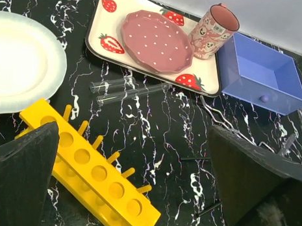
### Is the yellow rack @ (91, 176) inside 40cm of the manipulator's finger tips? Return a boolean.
true

